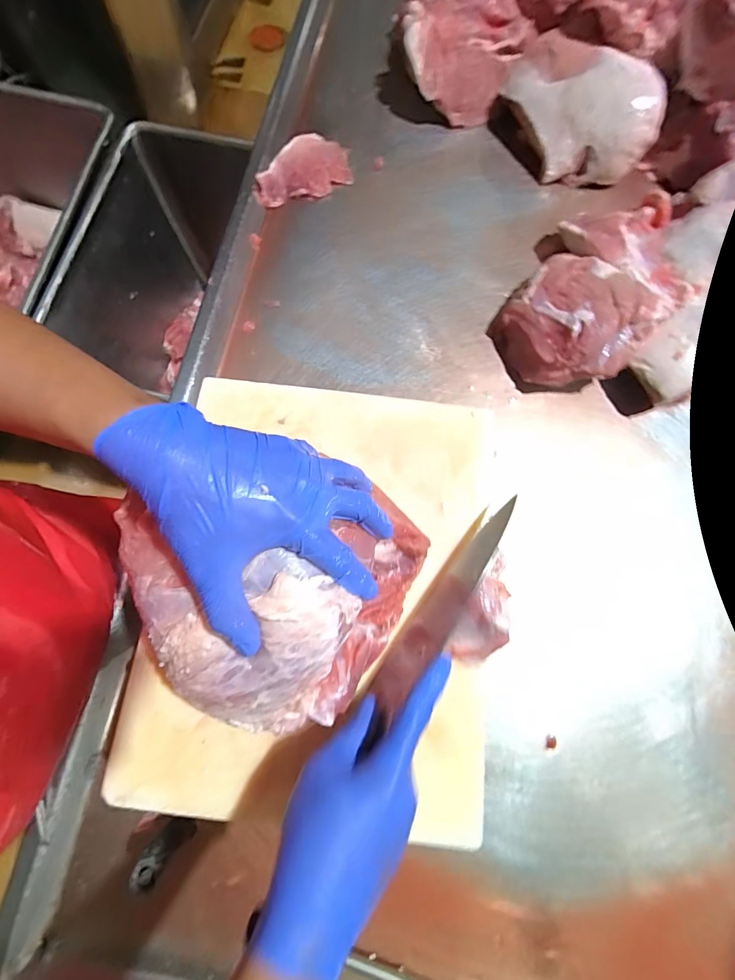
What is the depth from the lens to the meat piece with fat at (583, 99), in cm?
62.2
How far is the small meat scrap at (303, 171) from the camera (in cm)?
62.1
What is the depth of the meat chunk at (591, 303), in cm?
54.7
